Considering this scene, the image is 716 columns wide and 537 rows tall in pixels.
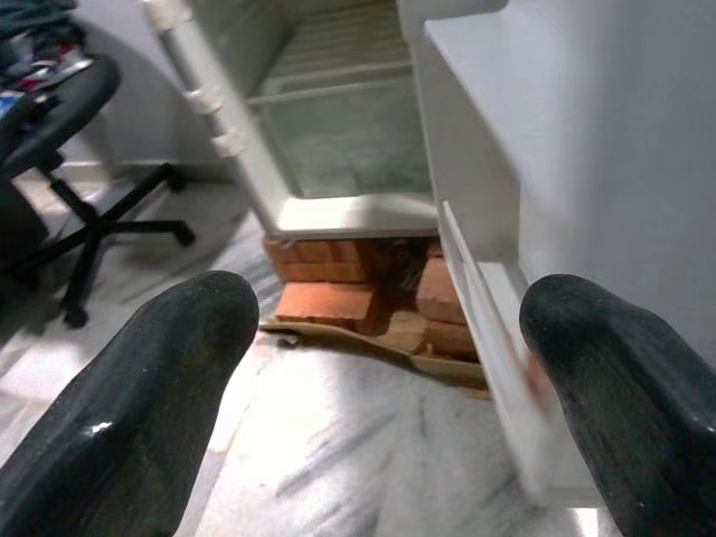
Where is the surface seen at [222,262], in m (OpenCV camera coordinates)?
(-0.375, -0.017, 1.227)

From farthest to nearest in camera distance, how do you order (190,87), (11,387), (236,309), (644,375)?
(11,387), (190,87), (236,309), (644,375)

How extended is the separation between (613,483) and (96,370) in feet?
0.27

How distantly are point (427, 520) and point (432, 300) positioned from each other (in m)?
0.35

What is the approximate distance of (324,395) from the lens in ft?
2.94

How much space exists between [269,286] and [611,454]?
42.55 inches

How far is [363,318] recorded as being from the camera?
0.91 meters

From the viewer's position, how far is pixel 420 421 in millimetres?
821

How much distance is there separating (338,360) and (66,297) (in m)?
0.79

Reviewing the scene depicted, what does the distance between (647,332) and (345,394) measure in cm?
85.7

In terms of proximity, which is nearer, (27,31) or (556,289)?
(556,289)

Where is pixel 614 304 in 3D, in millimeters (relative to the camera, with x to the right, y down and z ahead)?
(43, 6, 77)

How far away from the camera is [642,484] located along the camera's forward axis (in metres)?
0.07

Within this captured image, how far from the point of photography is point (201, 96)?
668mm

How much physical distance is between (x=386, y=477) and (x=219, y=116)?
65.2cm

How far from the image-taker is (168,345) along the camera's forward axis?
68 mm

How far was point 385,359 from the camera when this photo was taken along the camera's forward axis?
91.4 cm

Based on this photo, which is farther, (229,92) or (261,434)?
(261,434)

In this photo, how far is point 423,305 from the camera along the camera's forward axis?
77.5 cm

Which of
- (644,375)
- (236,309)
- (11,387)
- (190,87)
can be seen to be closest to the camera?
(644,375)

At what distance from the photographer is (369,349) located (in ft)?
3.07

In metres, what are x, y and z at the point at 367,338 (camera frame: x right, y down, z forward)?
(0.014, 0.144, 0.938)

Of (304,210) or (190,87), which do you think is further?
(304,210)
